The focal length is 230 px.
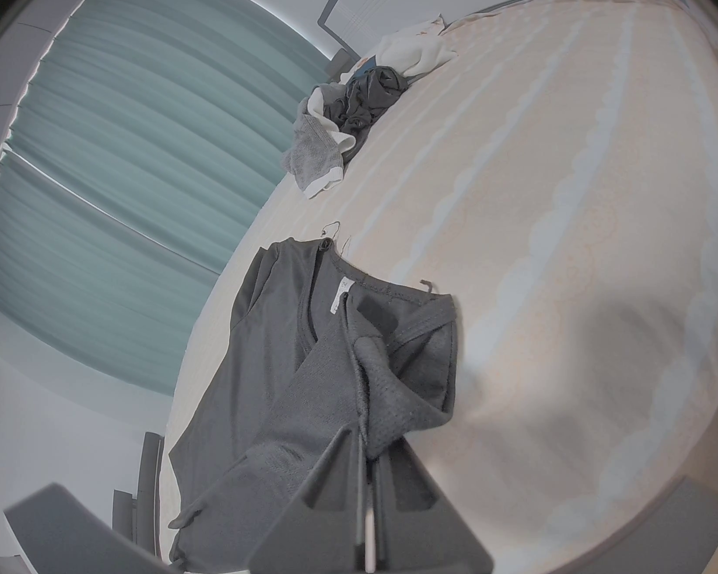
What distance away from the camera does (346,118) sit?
390 millimetres

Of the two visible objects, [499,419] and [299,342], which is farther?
[299,342]

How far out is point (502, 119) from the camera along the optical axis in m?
0.148

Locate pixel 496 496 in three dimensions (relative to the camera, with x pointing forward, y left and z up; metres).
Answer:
(0.054, -0.050, -0.075)

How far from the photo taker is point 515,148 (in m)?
0.125

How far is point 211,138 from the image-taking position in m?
1.186

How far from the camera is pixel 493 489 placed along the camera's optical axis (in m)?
0.056

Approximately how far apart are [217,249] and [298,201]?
1.371 metres

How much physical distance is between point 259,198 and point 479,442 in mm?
1741

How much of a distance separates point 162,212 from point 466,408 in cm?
193.1

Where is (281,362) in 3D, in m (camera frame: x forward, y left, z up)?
(0.207, 0.076, -0.073)

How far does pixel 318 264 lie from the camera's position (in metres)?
0.240

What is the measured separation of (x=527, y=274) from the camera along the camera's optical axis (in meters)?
0.088

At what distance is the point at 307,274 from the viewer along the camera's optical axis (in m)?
0.246

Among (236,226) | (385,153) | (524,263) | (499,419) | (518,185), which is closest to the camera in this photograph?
(499,419)

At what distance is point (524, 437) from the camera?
0.059 metres

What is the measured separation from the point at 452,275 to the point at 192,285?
1986mm

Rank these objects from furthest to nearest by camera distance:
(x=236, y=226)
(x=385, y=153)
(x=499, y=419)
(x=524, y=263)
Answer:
(x=236, y=226) → (x=385, y=153) → (x=524, y=263) → (x=499, y=419)

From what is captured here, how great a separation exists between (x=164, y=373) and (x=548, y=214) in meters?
2.802

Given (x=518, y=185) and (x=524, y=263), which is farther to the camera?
(x=518, y=185)

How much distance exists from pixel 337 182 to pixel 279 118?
1444 millimetres

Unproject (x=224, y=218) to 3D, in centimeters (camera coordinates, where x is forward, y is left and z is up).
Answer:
(145.0, 95.3, 49.7)

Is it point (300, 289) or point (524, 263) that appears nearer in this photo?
point (524, 263)
